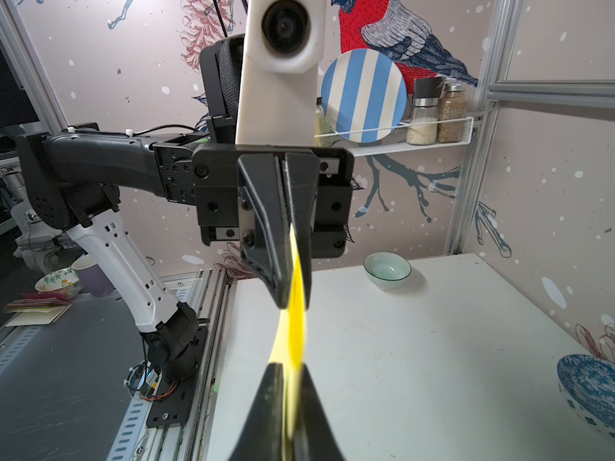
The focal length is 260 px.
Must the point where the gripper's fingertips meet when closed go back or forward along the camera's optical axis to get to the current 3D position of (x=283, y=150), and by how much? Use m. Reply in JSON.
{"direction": "forward", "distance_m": 0.056}

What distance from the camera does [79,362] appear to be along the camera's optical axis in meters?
0.530

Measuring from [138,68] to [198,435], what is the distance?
69.6 centimetres

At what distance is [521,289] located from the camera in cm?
68.1

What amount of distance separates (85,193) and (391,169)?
68.6cm

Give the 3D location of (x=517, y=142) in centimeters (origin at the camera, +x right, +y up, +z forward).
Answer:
(48.6, 19.3, 65.0)

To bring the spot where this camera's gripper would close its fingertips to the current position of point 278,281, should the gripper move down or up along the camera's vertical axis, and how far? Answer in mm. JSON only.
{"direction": "up", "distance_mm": 31}

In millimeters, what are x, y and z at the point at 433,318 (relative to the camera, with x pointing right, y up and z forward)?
(279, -185, 614)

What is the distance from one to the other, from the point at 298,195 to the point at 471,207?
824mm

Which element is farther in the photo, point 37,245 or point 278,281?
point 37,245

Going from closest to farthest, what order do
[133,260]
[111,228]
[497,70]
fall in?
1. [111,228]
2. [133,260]
3. [497,70]

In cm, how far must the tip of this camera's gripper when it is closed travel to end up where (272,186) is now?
7.8

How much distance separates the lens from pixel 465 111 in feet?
1.969

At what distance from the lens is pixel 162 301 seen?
430 mm

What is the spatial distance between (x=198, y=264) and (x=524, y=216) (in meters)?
0.866

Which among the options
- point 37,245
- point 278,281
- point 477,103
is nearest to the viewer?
point 278,281

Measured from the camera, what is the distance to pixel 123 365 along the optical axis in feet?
1.714

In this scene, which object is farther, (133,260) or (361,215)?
(361,215)

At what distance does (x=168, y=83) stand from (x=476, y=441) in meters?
0.850

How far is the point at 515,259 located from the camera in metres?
0.692

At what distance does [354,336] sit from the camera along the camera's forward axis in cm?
57.7

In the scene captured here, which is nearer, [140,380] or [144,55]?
[140,380]

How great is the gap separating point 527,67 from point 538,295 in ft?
1.545

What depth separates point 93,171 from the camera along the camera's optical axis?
0.939ft

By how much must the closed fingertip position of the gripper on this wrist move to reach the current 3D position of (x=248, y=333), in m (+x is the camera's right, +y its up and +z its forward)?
(-0.130, -0.172, 0.493)

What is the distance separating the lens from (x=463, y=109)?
1.958 ft

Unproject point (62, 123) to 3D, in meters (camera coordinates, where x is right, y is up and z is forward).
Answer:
(-0.576, 0.235, 0.552)
